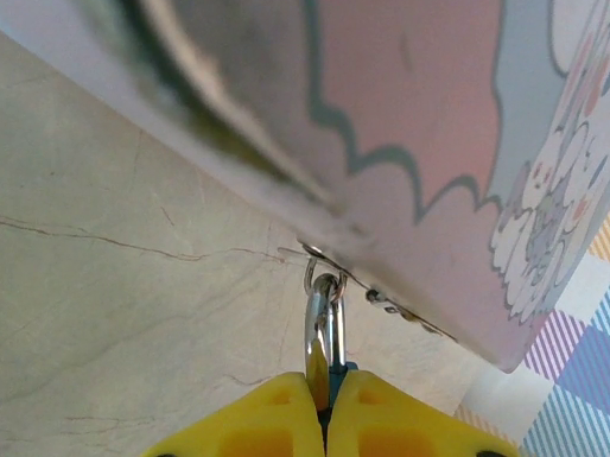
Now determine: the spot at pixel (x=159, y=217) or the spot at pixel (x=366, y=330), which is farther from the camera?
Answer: the spot at pixel (x=366, y=330)
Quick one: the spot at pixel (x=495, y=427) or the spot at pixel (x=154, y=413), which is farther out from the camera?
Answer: the spot at pixel (x=495, y=427)
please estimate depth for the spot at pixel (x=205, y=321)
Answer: ~14.0 cm
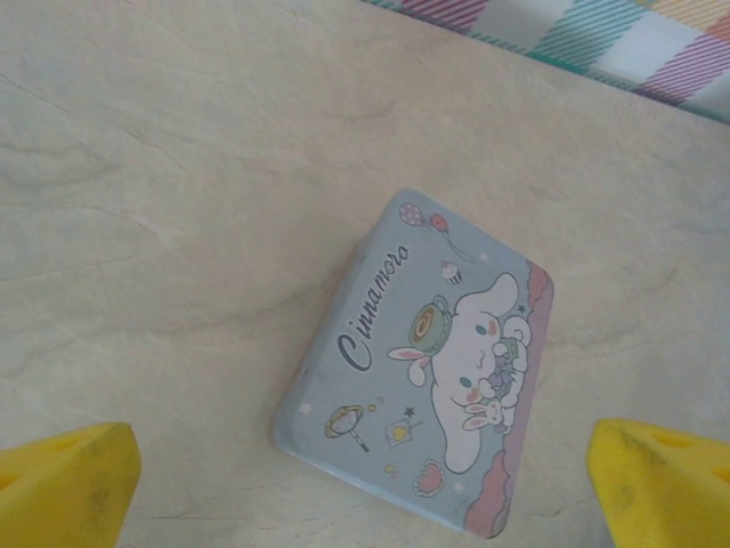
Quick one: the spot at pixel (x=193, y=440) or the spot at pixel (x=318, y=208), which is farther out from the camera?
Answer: the spot at pixel (x=318, y=208)
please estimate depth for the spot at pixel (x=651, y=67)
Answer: ~56.7 cm
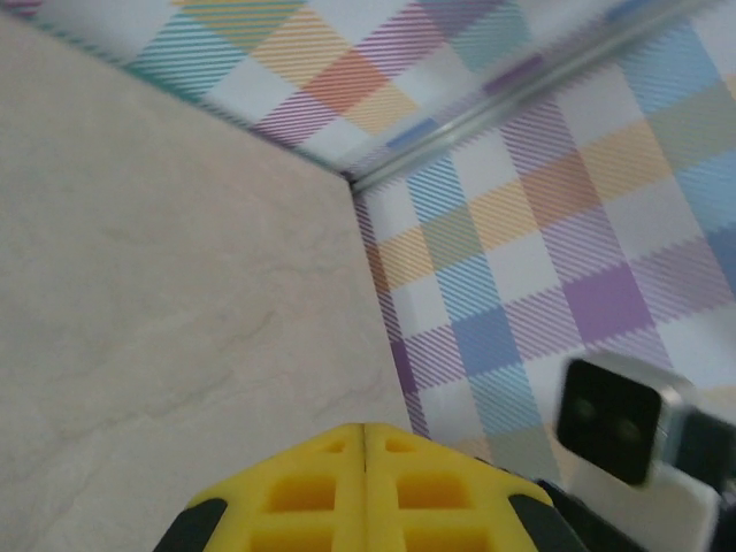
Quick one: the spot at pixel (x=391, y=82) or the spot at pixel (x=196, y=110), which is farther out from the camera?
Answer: the spot at pixel (x=391, y=82)
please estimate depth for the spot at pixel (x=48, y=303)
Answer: ~31.8 cm
